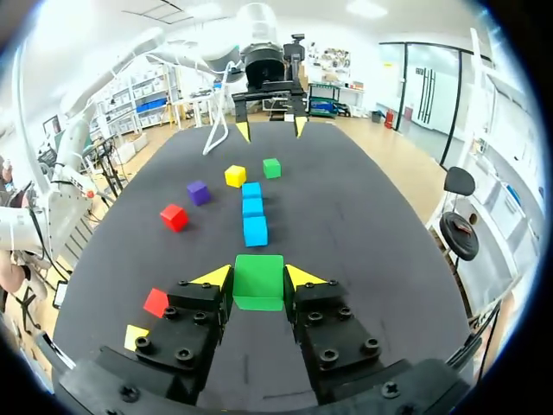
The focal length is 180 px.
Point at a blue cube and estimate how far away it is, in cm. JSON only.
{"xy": [256, 233], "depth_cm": 23.5}
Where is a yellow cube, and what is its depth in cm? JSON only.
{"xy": [235, 175], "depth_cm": 34.3}
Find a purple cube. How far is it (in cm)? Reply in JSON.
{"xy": [199, 192], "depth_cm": 31.0}
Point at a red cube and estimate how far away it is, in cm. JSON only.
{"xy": [174, 215], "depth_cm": 25.7}
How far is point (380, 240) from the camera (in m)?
0.242
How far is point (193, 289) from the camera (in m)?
0.068
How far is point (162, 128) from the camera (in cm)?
354.6
